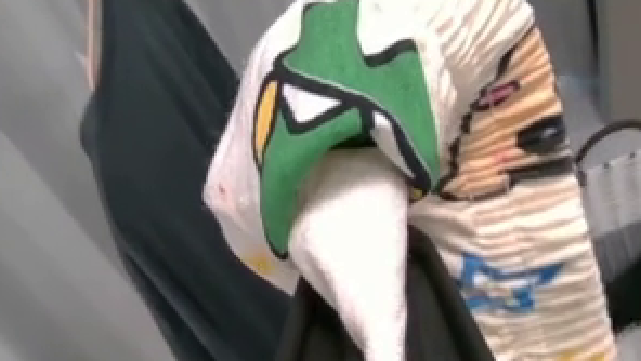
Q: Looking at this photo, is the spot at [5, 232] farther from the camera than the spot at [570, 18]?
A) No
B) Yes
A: A)
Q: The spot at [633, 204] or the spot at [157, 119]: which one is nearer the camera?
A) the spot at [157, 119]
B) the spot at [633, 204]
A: A)
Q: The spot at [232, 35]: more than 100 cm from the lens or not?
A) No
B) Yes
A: B)
